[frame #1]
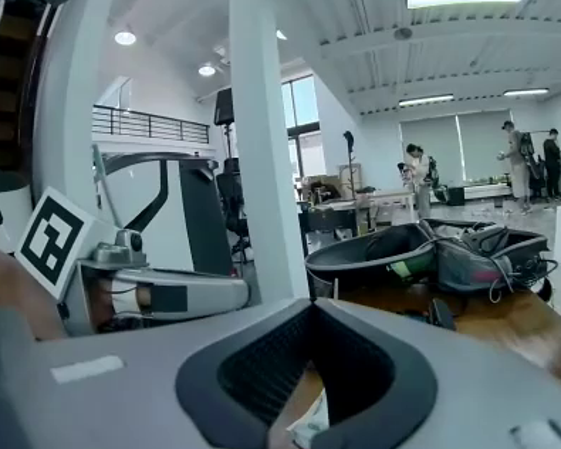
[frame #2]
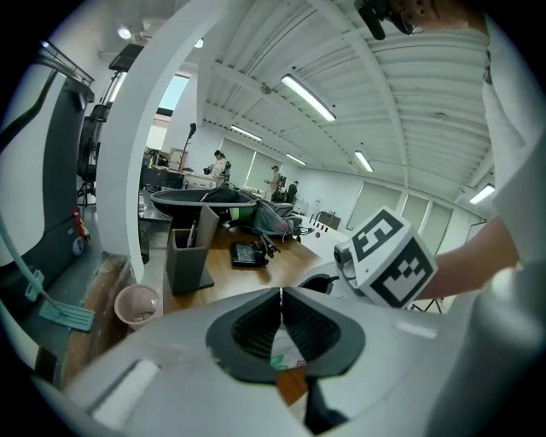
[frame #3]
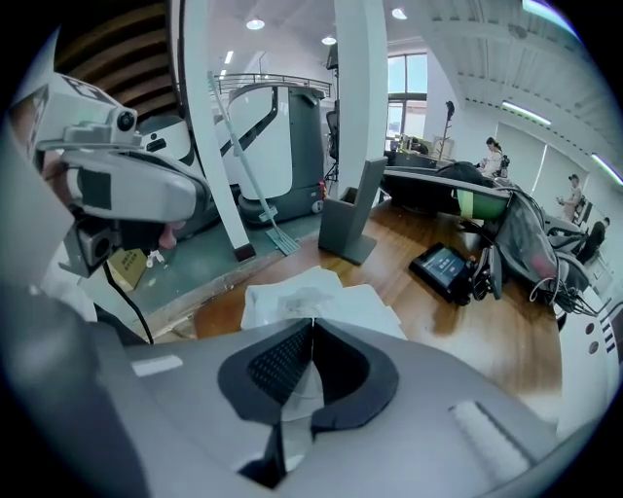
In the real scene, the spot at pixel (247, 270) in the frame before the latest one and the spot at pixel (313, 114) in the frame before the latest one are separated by 3.22 meters, point to point.
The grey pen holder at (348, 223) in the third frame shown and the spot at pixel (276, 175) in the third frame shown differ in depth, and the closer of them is the grey pen holder at (348, 223) in the third frame shown.
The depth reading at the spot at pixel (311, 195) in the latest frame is 1.18 meters.
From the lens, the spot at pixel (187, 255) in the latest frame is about 0.94 meters away.
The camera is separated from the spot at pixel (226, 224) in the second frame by 0.59 meters.
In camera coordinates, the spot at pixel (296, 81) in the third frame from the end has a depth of 4.62 meters.
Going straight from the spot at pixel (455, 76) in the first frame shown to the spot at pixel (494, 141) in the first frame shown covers 1.71 meters.
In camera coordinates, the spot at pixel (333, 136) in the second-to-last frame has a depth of 2.78 meters.
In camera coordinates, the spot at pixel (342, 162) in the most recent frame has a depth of 0.95 meters.
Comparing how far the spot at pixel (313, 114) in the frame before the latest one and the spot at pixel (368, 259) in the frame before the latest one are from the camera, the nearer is the spot at pixel (368, 259) in the frame before the latest one.
